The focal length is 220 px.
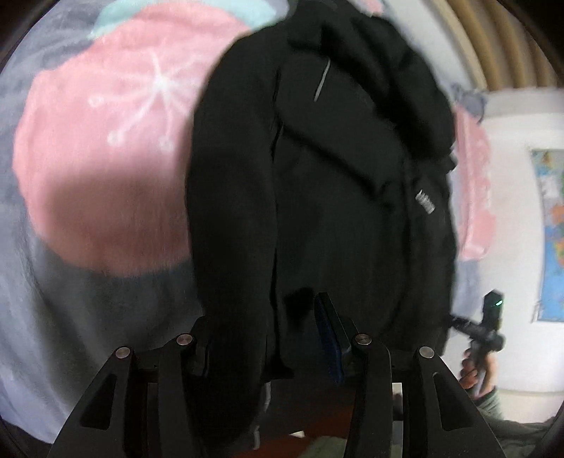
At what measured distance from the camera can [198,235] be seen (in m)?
0.108

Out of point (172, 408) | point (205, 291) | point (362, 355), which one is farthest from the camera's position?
point (205, 291)

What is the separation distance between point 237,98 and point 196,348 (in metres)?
0.138

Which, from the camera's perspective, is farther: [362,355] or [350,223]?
[350,223]

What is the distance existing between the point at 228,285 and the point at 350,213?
0.118 m

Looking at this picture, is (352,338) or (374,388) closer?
(374,388)

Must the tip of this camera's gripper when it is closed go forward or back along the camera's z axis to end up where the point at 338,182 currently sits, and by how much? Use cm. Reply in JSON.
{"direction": "forward", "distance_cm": 3.7}

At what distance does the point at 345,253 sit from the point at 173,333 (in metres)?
0.139

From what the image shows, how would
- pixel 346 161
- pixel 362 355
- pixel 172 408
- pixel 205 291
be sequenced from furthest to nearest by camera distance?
pixel 346 161 → pixel 205 291 → pixel 362 355 → pixel 172 408

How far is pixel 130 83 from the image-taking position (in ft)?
0.287

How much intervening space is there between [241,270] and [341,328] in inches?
2.15

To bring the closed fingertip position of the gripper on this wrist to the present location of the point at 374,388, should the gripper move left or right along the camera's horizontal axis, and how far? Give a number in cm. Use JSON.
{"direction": "right", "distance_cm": 2.9}

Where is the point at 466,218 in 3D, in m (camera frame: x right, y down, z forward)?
(0.703, -0.078, 0.591)

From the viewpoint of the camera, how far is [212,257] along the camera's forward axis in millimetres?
106

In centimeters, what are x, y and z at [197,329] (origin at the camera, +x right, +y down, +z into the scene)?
(-3.6, 4.0, 8.6)

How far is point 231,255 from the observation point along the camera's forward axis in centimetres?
10.5

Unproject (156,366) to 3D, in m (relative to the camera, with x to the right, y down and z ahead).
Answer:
(-0.047, 0.049, 0.064)

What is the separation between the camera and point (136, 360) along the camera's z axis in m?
0.063

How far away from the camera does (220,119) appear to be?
0.366 ft

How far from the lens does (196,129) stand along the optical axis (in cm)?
11.1

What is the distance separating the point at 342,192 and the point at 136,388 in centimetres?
18.1

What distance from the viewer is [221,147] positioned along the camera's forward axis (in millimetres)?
110

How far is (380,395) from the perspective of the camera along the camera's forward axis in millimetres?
47

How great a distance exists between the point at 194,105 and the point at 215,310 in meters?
0.127

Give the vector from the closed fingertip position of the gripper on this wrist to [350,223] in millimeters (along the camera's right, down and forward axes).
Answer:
(59, -48, 42)

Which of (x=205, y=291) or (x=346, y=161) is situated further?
(x=346, y=161)

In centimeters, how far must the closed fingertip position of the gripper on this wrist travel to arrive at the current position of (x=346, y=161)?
12.0
